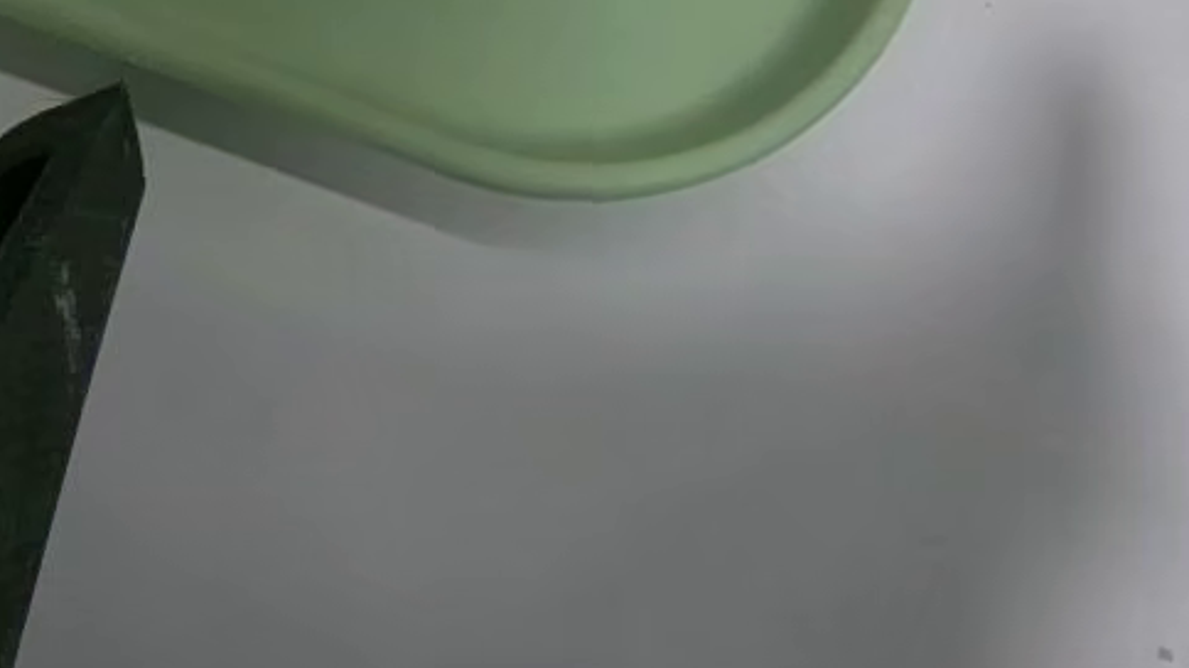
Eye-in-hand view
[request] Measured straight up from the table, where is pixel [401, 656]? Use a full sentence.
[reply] Relative to the table, the height of pixel [401, 656] is 0 mm.
